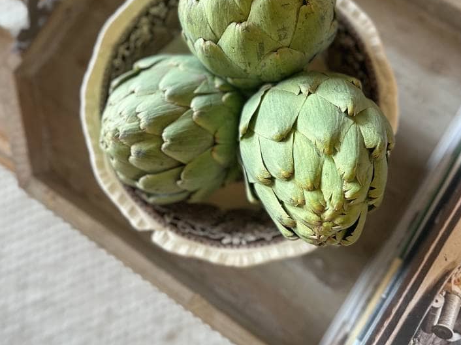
The true width of the artichoke leaf at (185, 139) is 3.2 cm.
The green artichoke at (315, 154) is approximately 10.3 cm in width.
Comparing how far the cream ceramic bowl and the artichoke leaf at (185, 139) are from the camera, the farther is the cream ceramic bowl.
